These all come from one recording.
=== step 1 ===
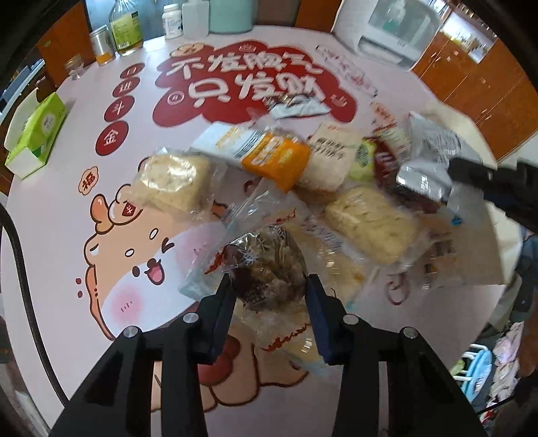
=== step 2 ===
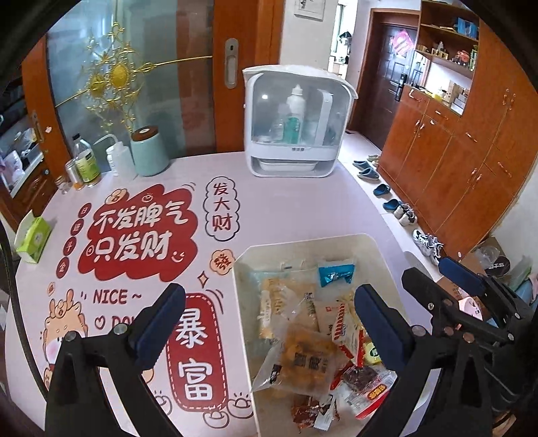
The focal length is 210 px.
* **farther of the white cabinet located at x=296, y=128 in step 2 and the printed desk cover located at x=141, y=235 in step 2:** the white cabinet
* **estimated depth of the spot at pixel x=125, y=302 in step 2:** 30.1 centimeters
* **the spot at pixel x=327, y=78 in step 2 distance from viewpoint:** 37.0 centimeters
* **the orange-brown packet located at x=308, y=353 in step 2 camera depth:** 20.3 centimeters
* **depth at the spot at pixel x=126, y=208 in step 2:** 45.2 centimeters
